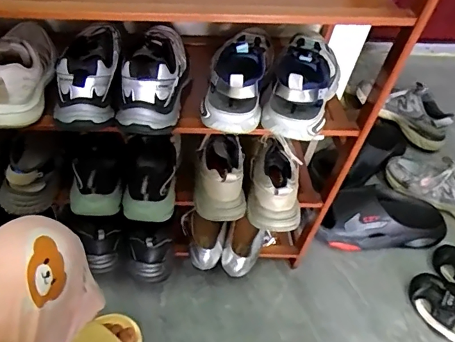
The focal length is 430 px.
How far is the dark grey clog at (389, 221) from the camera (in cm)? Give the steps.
Edge pixels: (317, 232), (446, 228)
Actual span ≈ 29.0 cm
Apparent span = √((446 - 317)² + (232 - 228)²) = 129 px
Depth = focal length · actual span / apparent span = 430 · 29.0 / 129 = 96.7 cm
